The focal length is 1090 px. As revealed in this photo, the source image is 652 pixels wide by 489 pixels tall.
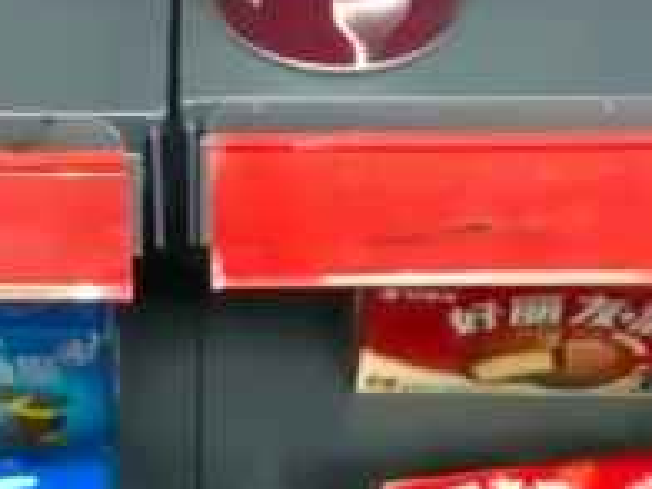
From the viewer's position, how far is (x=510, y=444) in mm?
570

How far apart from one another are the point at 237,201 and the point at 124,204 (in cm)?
2.7

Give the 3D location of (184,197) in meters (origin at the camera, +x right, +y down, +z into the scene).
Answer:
(-0.035, -0.011, 0.265)

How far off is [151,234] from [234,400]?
318 mm

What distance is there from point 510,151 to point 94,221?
0.099 metres

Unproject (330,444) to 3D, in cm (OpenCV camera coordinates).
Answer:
(0.1, 10.3, 55.9)

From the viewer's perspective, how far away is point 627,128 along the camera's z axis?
0.270 m

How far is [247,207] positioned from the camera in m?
0.258

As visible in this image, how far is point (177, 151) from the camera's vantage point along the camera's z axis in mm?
261

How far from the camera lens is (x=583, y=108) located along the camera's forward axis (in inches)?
10.50

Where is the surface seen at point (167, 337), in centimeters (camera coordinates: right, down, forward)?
(-8.8, 5.2, 59.1)

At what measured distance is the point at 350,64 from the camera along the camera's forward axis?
26.4 centimetres

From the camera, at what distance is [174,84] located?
26.8cm

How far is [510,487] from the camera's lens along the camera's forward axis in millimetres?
470

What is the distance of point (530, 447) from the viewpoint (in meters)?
0.571

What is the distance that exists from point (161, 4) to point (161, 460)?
32.0 cm

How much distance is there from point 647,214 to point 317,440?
0.323m
